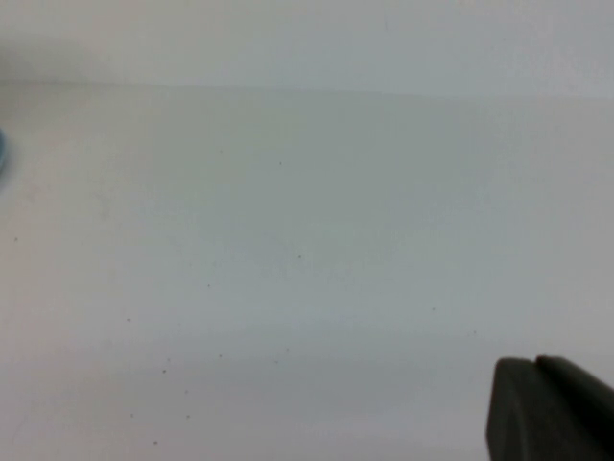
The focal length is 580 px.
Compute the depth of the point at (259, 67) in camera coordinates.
About 48.1 centimeters
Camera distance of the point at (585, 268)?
About 38.6 centimeters
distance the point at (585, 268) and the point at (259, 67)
About 29.0 centimeters
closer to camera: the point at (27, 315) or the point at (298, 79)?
The point at (27, 315)
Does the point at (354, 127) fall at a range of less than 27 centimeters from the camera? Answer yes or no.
No
